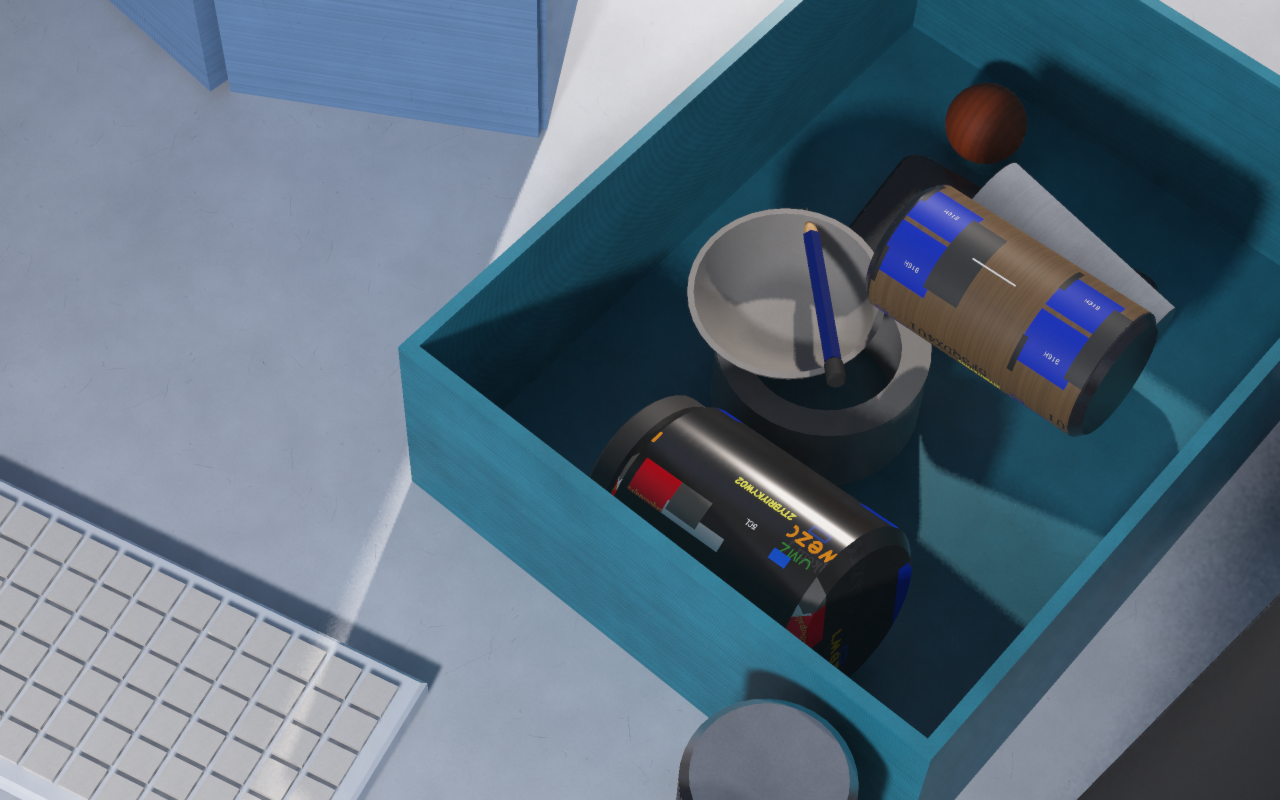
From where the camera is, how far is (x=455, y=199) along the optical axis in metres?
1.285

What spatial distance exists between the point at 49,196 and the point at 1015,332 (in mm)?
519

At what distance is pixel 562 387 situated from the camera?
1222 millimetres

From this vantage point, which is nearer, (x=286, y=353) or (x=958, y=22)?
(x=286, y=353)

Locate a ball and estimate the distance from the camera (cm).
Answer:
[986,123], 127.0 cm

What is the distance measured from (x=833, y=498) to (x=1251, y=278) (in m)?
0.317

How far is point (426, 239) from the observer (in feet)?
4.171

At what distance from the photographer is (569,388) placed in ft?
4.009

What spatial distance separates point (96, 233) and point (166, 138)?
0.069 m

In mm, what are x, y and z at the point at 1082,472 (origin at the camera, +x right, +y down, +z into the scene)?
(218, 36, 1204)

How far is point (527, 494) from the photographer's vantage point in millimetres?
1104

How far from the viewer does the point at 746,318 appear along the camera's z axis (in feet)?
3.885

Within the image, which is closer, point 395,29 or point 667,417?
point 667,417

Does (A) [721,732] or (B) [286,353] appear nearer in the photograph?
(A) [721,732]

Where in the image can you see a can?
(1010, 309)

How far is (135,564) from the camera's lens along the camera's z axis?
1.147 metres

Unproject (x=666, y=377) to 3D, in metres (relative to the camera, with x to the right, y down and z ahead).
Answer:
(0.013, -0.011, 1.227)

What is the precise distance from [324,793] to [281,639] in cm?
8.0

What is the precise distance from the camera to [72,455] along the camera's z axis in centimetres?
119.7
